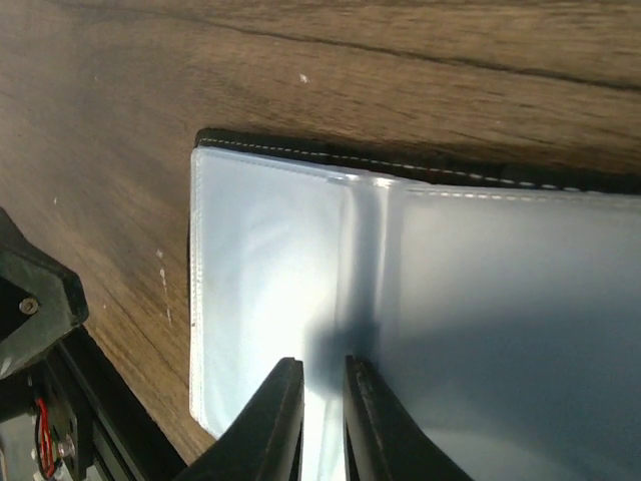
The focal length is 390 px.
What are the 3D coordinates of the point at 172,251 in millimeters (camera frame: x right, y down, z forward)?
(-59, 4, 157)

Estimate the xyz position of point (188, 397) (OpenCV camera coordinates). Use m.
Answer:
(-0.055, 0.067, 0.166)

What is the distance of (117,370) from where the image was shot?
220 millimetres

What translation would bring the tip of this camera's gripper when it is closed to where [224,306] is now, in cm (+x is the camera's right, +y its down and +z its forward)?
(-3.3, -1.3, 3.4)

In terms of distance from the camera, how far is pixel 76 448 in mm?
262

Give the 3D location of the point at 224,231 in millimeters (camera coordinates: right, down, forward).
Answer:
(-30, -3, 124)

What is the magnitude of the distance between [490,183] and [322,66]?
0.050 meters

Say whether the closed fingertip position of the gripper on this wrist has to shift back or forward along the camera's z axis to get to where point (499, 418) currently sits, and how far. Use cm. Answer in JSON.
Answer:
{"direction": "back", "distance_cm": 1.9}

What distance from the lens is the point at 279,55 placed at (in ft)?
0.341

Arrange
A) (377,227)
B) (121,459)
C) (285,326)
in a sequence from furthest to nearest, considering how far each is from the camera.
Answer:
1. (121,459)
2. (285,326)
3. (377,227)

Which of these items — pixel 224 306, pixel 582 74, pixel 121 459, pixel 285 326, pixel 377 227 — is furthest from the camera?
pixel 121 459

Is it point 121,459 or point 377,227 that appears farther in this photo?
point 121,459

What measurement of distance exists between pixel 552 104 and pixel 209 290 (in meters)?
0.111

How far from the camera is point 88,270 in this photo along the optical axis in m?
0.228

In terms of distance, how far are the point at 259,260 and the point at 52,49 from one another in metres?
0.204

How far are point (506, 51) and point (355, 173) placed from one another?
0.122 ft

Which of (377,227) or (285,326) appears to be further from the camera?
(285,326)

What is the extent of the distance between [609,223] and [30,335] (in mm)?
155

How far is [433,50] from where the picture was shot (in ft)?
0.251

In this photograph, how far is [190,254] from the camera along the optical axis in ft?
0.461

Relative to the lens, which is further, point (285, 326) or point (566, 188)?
point (285, 326)

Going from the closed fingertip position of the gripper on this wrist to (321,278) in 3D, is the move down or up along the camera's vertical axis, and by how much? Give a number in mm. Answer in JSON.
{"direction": "up", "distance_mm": 25}

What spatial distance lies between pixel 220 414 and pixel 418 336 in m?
0.091

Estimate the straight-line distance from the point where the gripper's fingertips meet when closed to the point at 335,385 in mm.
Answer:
4

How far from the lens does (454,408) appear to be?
81 mm

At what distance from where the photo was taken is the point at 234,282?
123mm

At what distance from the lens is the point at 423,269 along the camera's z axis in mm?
81
